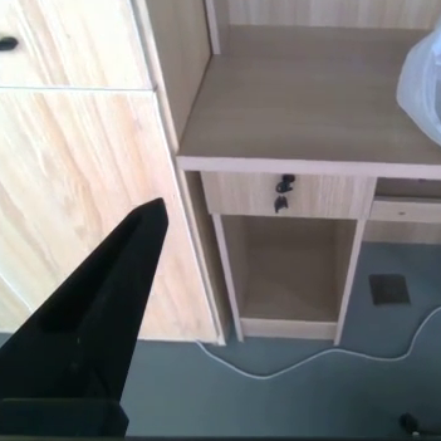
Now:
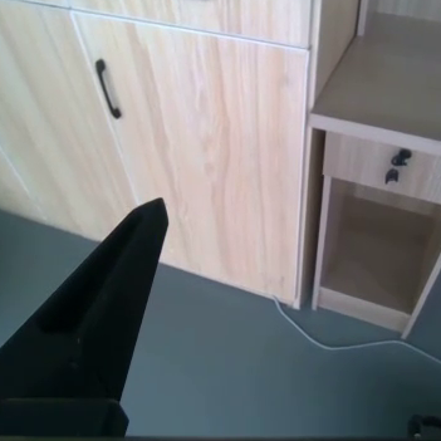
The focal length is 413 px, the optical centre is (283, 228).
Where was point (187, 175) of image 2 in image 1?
[58, 243]
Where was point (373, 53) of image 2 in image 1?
[235, 72]
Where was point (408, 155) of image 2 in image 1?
[292, 179]
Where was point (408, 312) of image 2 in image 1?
[335, 320]
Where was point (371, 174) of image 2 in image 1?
[259, 204]
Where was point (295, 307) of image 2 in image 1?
[221, 343]
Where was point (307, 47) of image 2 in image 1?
[151, 87]
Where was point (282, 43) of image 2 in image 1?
[121, 88]
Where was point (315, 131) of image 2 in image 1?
[188, 173]
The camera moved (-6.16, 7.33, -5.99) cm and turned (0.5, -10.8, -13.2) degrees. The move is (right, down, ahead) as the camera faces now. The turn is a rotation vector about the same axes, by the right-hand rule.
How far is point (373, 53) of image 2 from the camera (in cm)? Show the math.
In image 1: (235, 72)
Lens distortion: small
Corrected for the turn = (235, 72) rotated by (-0.5, 10.8, 13.2) degrees = (349, 78)
Disparity in y = 78 - 53 = 25 px
Pixels from centre = 78 - 228 = -150 px
Depth = (focal length · move down - pixels from centre · move ahead) / disparity = (413 · 7.33 - (-150) · (-5.99)) / 25 = (3027.29 - 898.5) / 25 = 2128.79 / 25 = 85.2 cm
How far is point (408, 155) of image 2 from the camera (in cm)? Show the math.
In image 1: (292, 179)
Lens distortion: small
Corrected for the turn = (292, 179) rotated by (-0.5, 10.8, 13.2) degrees = (381, 194)
Disparity in y = 194 - 155 = 39 px
Pixels from centre = 194 - 228 = -34 px
Depth = (focal length · move down - pixels from centre · move ahead) / disparity = (413 · 7.33 - (-34) · (-5.99)) / 39 = (3027.29 - 203.66) / 39 = 2823.63 / 39 = 72.4 cm
